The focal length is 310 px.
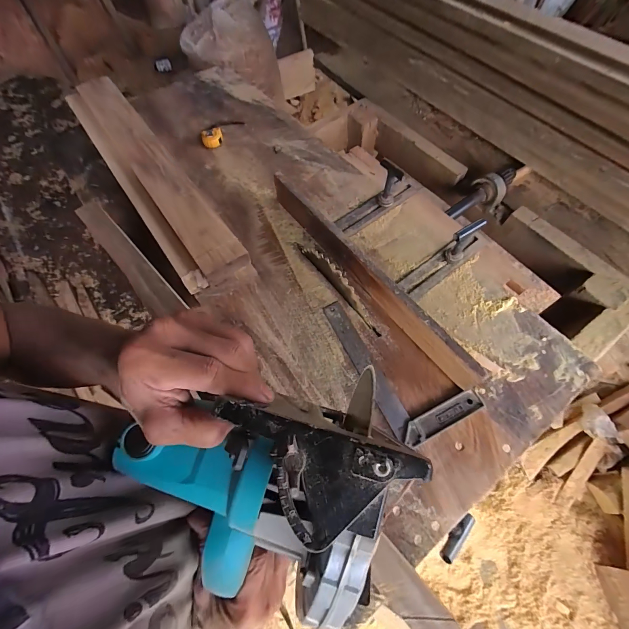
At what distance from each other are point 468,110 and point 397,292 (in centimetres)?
84.1

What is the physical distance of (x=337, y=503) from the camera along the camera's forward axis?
162mm

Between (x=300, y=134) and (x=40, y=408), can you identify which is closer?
(x=40, y=408)

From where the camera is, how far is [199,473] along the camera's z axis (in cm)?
23.5

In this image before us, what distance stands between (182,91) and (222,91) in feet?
0.447

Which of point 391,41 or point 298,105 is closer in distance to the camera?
point 391,41

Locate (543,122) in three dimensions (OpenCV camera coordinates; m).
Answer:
(0.661, -0.556, 0.891)

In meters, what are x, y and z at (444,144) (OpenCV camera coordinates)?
(0.473, -0.617, 1.119)

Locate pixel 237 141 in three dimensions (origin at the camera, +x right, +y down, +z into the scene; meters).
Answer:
(-0.249, -0.563, 1.001)

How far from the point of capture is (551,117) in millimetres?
874

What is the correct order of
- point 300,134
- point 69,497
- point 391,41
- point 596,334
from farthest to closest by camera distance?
point 391,41 > point 300,134 > point 596,334 > point 69,497

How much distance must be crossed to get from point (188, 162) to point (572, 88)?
43.39 inches

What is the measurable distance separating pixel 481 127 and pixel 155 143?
103.6 cm

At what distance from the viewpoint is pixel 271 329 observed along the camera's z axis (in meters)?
0.716

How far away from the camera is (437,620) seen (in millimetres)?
380

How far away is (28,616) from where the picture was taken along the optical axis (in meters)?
0.152

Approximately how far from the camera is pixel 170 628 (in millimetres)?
238

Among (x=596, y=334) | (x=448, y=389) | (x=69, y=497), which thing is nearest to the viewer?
(x=69, y=497)

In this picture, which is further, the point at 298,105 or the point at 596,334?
the point at 298,105

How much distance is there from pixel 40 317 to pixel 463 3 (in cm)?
129.1

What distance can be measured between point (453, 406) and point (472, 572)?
3.325 ft

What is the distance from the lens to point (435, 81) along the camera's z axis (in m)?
1.077

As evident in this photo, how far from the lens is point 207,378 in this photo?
0.186 m
